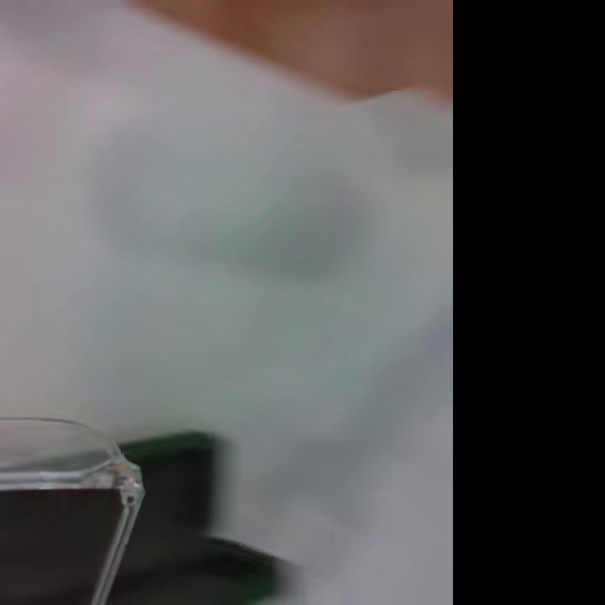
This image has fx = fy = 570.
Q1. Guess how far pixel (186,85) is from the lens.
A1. 32.9 cm

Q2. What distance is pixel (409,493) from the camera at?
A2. 51.2 cm

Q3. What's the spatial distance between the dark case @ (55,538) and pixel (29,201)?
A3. 19.4 cm

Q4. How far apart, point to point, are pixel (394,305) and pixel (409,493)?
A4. 17.8 cm

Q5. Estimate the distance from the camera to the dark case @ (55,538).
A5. 33.7 cm

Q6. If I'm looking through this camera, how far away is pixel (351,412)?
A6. 45.6 cm

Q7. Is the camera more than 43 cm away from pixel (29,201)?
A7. no

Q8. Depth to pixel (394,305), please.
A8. 45.7 cm

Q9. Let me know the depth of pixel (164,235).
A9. 34.1 cm

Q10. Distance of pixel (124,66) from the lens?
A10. 30.7 cm

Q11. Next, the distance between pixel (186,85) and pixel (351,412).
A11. 27.4 cm

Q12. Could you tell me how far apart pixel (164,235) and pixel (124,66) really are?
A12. 9.3 cm

